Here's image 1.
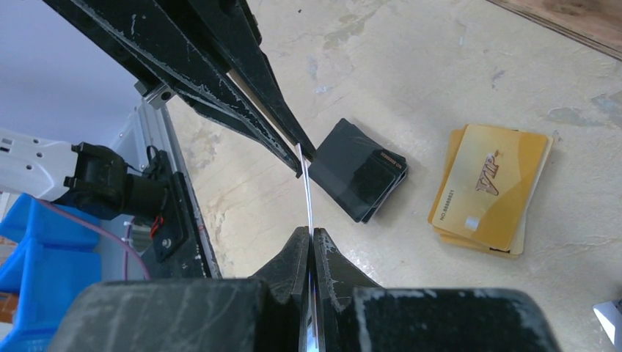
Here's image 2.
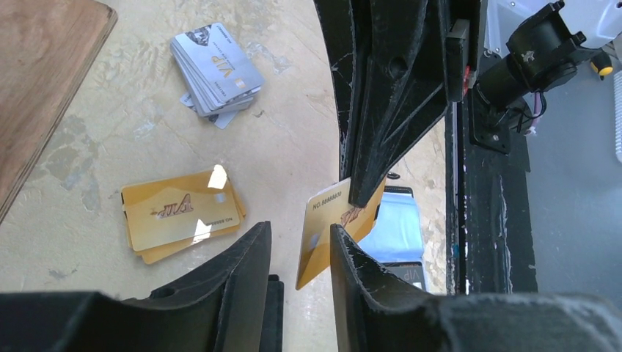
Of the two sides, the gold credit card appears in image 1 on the right.
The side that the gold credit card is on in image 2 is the left.
